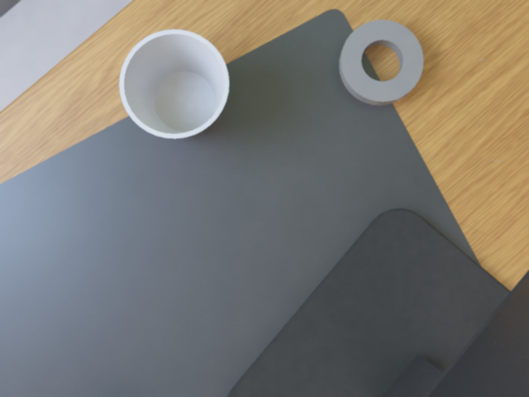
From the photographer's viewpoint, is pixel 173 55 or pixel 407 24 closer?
pixel 173 55

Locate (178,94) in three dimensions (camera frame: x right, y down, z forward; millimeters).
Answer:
(-67, -81, 710)

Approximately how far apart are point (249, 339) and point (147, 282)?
0.296 ft

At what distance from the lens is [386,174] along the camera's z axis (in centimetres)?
71.0

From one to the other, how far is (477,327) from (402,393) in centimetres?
9.0

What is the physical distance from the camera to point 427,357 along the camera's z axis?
69.3 centimetres

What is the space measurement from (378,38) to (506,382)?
332 mm

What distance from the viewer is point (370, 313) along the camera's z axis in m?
0.695

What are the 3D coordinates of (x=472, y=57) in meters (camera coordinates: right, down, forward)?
(0.163, -0.111, 0.715)

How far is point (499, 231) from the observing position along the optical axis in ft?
2.325

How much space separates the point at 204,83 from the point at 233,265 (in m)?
0.143

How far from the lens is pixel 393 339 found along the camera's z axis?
2.278 ft

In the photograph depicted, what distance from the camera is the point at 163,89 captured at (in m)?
0.710

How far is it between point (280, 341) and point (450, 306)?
0.433 feet

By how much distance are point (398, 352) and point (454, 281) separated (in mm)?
69

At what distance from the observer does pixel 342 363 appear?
2.275 ft

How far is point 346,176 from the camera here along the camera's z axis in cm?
71.0

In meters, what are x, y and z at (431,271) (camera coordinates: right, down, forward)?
(0.128, 0.056, 0.697)

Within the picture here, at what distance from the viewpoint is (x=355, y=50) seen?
2.283ft
